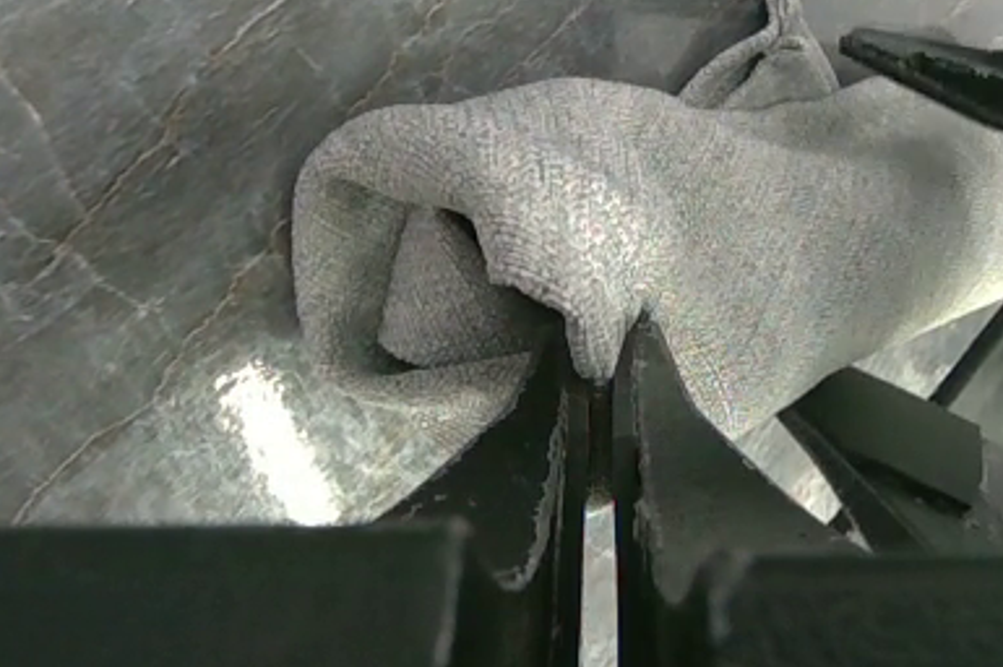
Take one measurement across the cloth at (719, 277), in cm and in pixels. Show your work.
True size ~ 5.7 cm
Endpoints: (662, 95), (763, 418)
Size in the image = sqrt((763 - 662)**2 + (418 - 95)**2) = 338 px
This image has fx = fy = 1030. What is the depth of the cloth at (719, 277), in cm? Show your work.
Distance from the camera = focal length * true size / size in the image = 1030 * 5.7 / 338 = 17.4 cm
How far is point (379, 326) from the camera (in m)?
0.15
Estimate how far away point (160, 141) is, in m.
0.12
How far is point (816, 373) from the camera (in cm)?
18.3
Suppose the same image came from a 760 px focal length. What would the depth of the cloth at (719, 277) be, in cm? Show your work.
Distance from the camera = focal length * true size / size in the image = 760 * 5.7 / 338 = 12.8 cm
